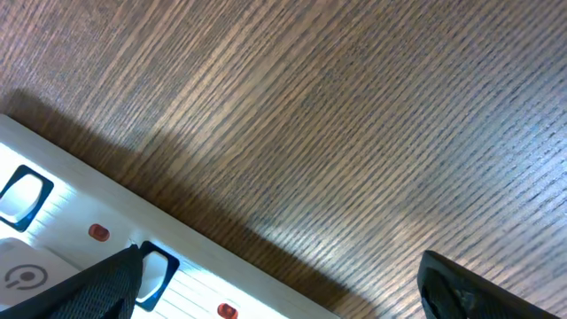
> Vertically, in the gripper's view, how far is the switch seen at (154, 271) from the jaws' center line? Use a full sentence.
The vertical component of the switch seen at (154, 271)'s offset from the gripper axis, in the wrist image, is 0.8 cm down.
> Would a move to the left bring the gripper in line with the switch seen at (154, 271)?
yes
